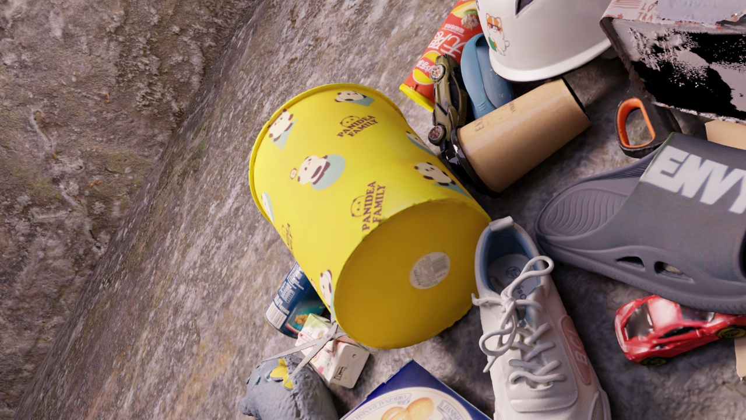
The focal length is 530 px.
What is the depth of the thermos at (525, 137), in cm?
57.4
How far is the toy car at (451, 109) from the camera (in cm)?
67.5
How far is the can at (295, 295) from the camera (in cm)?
79.5
